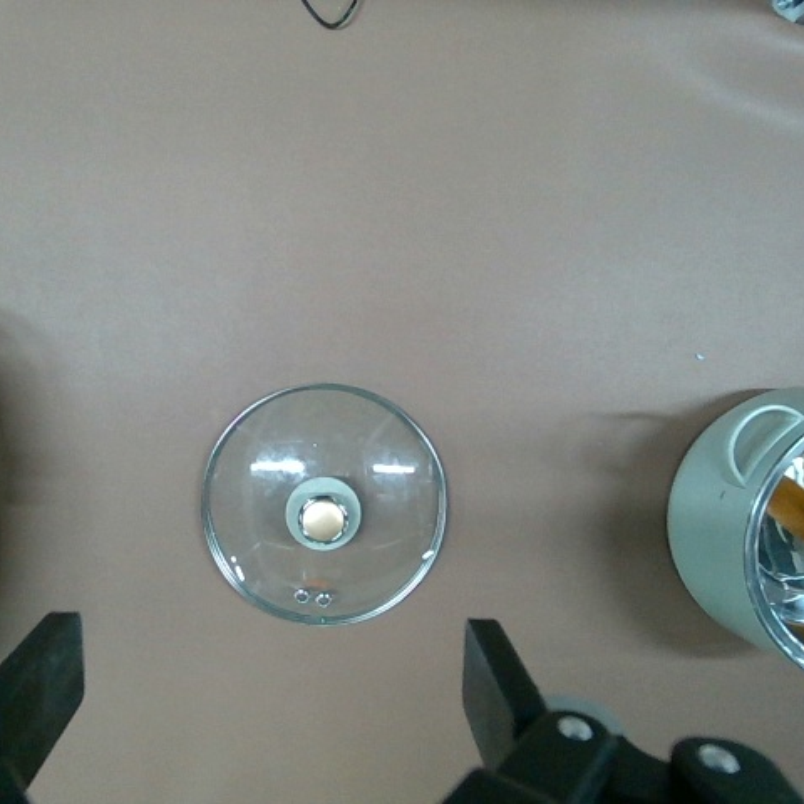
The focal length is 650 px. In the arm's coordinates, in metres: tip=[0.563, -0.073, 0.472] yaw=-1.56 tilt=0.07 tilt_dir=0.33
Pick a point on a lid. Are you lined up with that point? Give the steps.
Lid: pixel (327, 489)
Where the gripper would land: (316, 461)
Offset right in the image ≈ 0.011 m
Offset up in the image ≈ -0.022 m
Image right, in the arm's axes = (cos(yaw), sin(yaw)) = (cos(-1.56), sin(-1.56)) = (0.011, -1.000)
Image up, in the arm's axes = (-sin(yaw), cos(yaw)) = (1.000, 0.011)
Move = offset right × image right + offset up × image up = 0.011 × (0.011, -1.000) + (-0.022) × (1.000, 0.011) = (-0.022, -0.011) m
Goal = tip + move = (0.563, -0.073) + (-0.022, -0.011) = (0.541, -0.084) m
Length of the move = √((-0.022)² + (-0.011)²) = 0.025 m
Lined up (within 0.02 m)? 0.025 ≥ 0.02, so no
